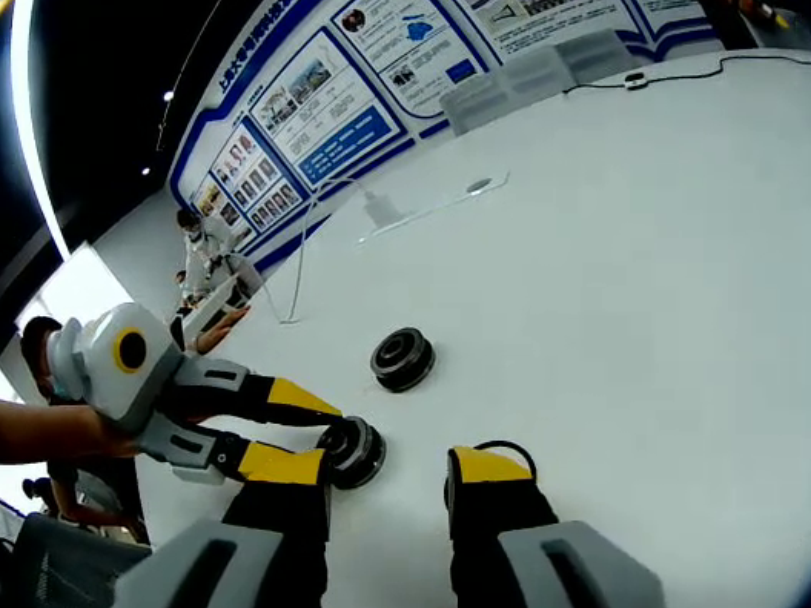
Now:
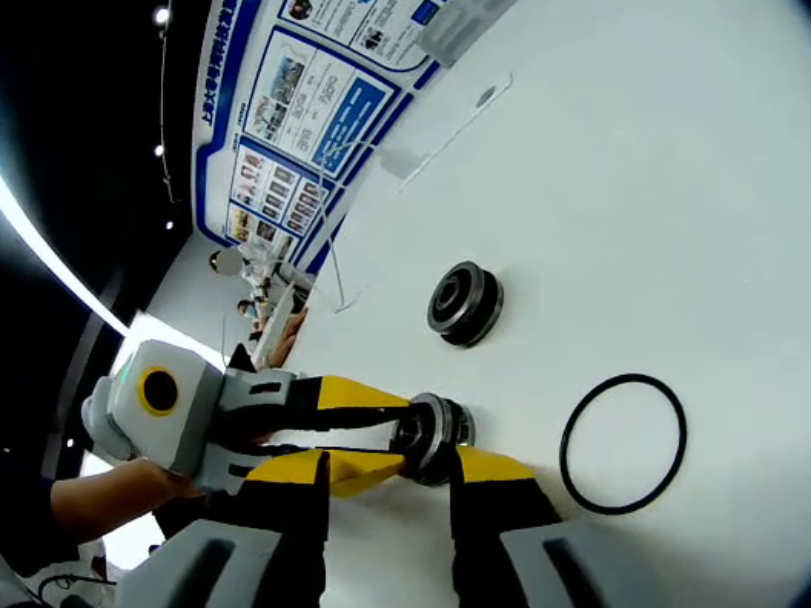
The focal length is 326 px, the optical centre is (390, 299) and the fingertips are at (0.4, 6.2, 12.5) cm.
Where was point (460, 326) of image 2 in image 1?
[394, 375]
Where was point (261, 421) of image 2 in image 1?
[209, 403]
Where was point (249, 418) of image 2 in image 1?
[198, 397]
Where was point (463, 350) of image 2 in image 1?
[391, 393]
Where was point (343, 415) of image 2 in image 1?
[283, 412]
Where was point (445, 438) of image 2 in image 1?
[362, 454]
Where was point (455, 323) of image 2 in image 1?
[392, 372]
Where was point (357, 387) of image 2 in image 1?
[302, 393]
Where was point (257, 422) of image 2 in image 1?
[204, 403]
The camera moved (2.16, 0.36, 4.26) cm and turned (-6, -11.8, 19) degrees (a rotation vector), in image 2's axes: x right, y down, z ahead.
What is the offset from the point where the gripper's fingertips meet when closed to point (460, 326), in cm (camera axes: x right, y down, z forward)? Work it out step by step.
In image 1: (394, 375)
Lens distortion: small
Without the rotation = (394, 375) rotated by (6, 11.8, -19) degrees = (480, 325)
Disparity in x = 480 - 460 = 20 px
Pixels from centre = 480 - 390 = 90 px
Depth = (focal length * move right - pixels from centre * move ahead) / disparity = (326 * 2.16 - 90 * 4.26) / 20 = (704.16 - 383.4) / 20 = 320.76 / 20 = 16.0 cm
Right of the camera = (x - centre x) * depth / focal length = (460 - 390) * 16.0 / 326 = 3.4 cm
Down from the camera = (y - centre y) * depth / focal length = (326 - 299) * 16.0 / 326 = 1.3 cm
From the fingertips = (right, down, depth) - fingertips = (3.4, 1.3, 16.0) - (0.4, 6.2, 12.5) = (3.0, -4.9, 3.5) cm
If I closed now, would that point be between the fingertips? no
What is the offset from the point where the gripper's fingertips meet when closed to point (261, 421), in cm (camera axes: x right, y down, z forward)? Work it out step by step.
In image 1: (209, 403)
Lens distortion: too large to triangulate
Depth ~ 17.3 cm
Right of the camera ~ -7.6 cm
Down from the camera ~ 7.3 cm
From the fingertips = (right, down, depth) - fingertips = (-7.6, 7.3, 17.3) - (0.4, 6.2, 12.5) = (-8.0, 1.1, 4.8) cm
If I closed now, would that point be between the fingertips? no
